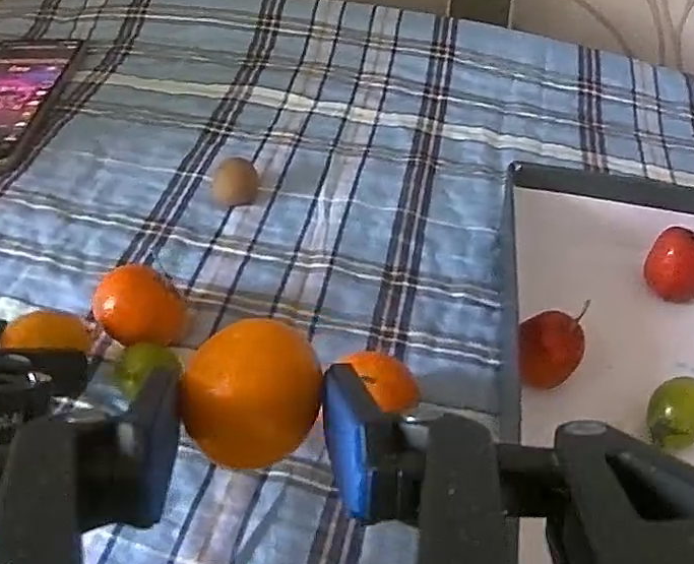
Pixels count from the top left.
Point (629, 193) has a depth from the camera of 37 cm.
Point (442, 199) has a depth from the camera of 41 cm.
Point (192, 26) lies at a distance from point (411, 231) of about 25 cm.
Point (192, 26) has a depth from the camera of 52 cm.
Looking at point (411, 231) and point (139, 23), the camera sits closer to point (411, 231).
